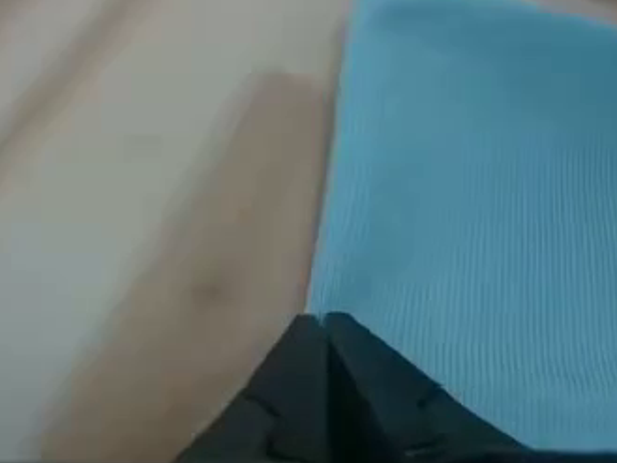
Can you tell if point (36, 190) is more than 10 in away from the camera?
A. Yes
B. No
B.
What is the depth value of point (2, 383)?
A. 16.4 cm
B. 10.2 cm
B.
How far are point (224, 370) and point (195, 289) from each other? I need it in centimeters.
1.7 cm
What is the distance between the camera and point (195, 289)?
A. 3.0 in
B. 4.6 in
B.
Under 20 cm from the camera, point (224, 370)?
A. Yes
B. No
A.
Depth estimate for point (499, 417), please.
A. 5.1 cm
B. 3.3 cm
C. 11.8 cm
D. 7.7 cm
C.
